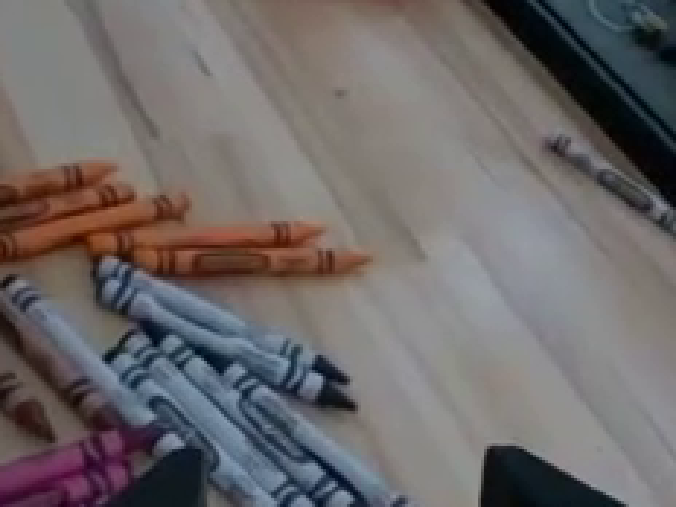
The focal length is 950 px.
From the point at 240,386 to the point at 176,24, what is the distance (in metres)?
0.21

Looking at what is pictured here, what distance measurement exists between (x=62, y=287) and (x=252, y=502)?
98 millimetres

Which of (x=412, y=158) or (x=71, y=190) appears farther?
(x=412, y=158)

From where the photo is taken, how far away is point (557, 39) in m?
0.52

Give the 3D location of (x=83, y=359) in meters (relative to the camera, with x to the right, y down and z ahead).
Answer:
(-0.076, 0.032, 0.276)

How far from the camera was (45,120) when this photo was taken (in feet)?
1.18

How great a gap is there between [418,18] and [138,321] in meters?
0.29

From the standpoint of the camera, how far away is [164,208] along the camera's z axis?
339mm

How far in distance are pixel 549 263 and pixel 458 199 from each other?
0.05 metres

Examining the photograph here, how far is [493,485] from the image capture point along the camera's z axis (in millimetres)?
102

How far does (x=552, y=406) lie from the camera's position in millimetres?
341

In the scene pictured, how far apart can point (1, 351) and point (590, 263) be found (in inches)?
9.80

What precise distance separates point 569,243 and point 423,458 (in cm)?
15.2

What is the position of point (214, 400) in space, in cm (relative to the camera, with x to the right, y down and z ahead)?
(-3.8, 4.5, 28.3)

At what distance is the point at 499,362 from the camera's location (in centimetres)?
34.8

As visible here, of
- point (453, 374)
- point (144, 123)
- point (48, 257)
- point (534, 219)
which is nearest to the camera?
point (48, 257)

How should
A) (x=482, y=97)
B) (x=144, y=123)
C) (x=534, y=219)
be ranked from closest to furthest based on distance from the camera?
(x=144, y=123), (x=534, y=219), (x=482, y=97)

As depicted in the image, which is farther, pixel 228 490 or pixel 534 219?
pixel 534 219

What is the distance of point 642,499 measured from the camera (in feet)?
1.06

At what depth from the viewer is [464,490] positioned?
0.30 metres

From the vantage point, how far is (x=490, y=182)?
431 millimetres

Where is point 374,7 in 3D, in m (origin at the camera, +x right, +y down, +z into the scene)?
(0.018, -0.129, 0.514)

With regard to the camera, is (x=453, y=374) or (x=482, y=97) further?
(x=482, y=97)
